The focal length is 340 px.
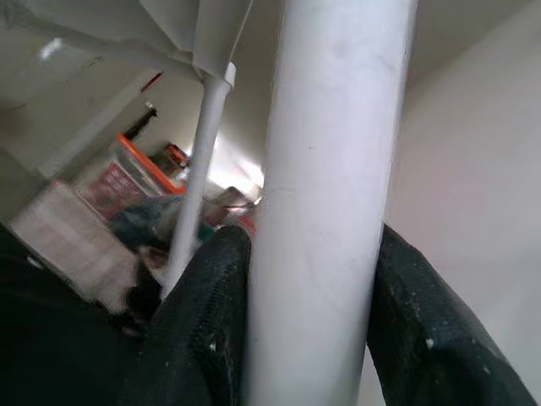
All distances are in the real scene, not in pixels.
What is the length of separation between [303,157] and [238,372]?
0.047m

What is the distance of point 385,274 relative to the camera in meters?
0.071

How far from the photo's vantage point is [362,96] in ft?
0.226

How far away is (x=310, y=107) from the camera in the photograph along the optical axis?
7.0cm

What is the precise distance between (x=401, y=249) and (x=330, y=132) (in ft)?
0.100

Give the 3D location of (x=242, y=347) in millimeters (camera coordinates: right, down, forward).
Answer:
(-6, 32, 74)

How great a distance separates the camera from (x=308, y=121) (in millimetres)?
70

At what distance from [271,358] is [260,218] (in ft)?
0.097

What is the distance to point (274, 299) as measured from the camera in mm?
71

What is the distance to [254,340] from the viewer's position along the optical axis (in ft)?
0.239

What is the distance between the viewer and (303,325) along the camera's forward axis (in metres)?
0.069

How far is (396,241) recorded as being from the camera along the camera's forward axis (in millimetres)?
78

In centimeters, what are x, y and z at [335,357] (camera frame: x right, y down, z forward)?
(1.4, 3.3, 7.1)

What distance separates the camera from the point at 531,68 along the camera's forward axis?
0.817m

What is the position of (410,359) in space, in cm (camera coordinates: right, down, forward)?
(2.5, 2.9, 6.1)

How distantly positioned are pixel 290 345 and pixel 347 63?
0.058 m

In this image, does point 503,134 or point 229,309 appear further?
point 503,134

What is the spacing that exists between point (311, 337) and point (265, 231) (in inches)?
0.94

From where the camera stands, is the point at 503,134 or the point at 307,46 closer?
the point at 307,46
